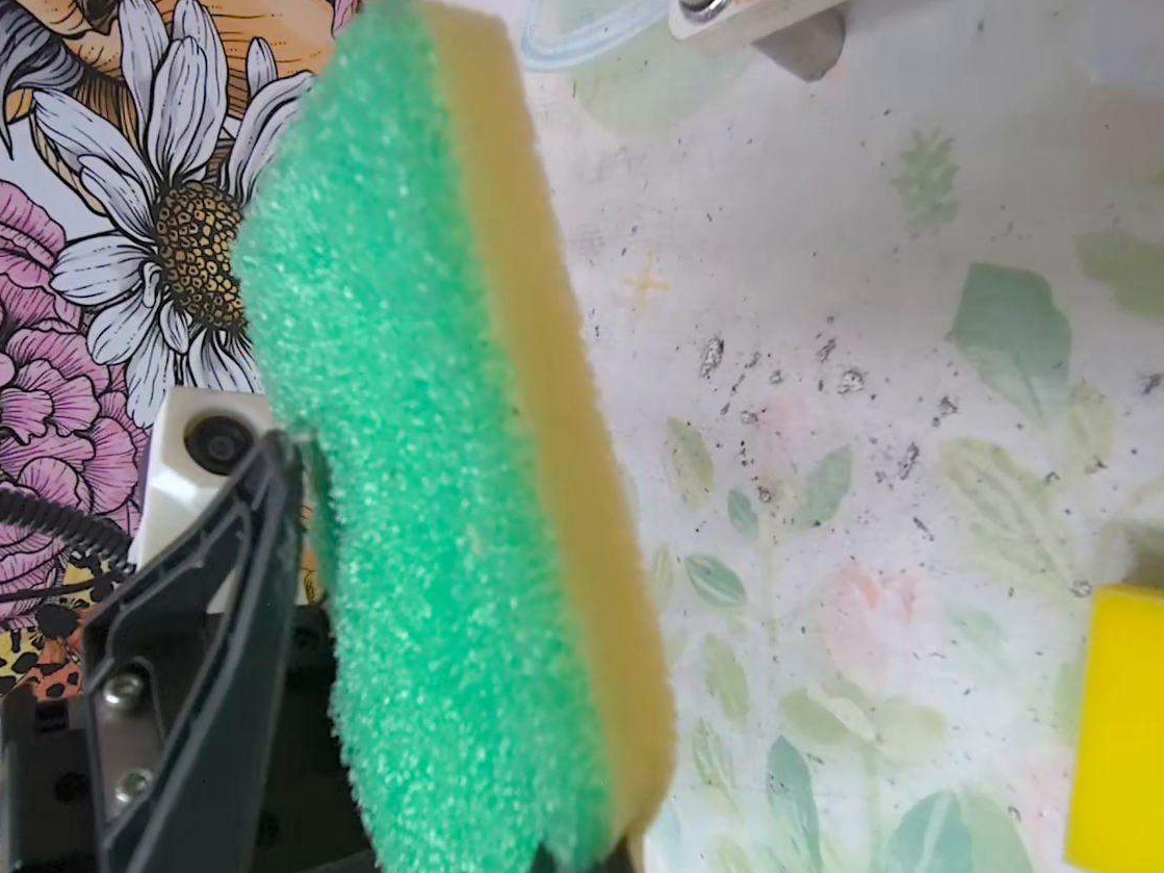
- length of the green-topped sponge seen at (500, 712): 0.10 metres.
